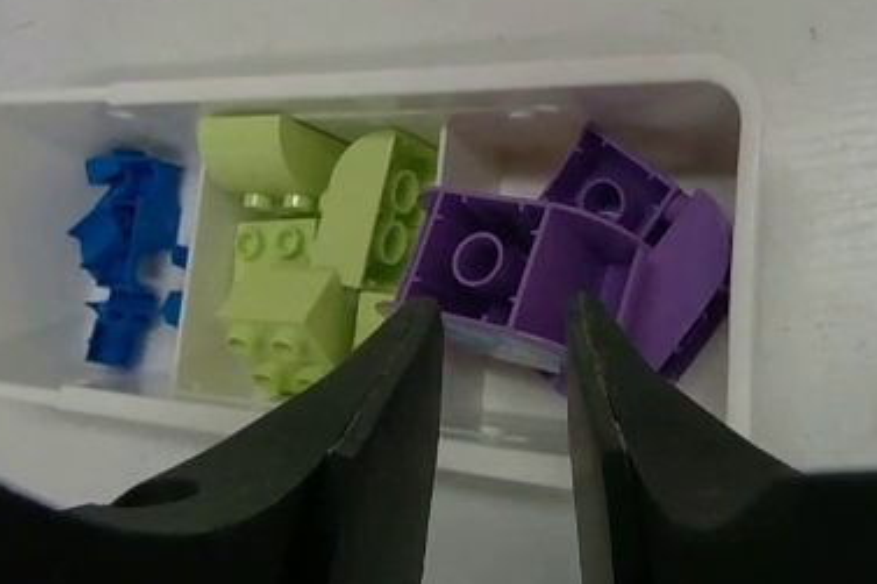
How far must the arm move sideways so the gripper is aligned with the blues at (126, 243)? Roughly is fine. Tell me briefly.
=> 14cm to the left, more or less.
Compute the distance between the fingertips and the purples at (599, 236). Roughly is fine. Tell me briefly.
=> Around 7cm to the purples at (599, 236).
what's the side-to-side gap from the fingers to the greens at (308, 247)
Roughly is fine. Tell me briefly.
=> Should be 6cm to the left.
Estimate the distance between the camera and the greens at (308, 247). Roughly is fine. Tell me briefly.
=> 29cm.
